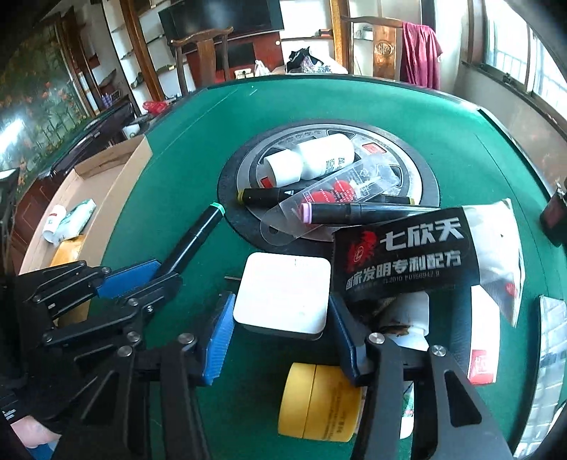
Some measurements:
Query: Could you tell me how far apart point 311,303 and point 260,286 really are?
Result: 2.9 cm.
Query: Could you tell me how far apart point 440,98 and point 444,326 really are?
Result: 55.3 cm.
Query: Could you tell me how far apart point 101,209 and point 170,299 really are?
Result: 14.6 cm.
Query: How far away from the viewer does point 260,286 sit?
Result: 11.6 cm.
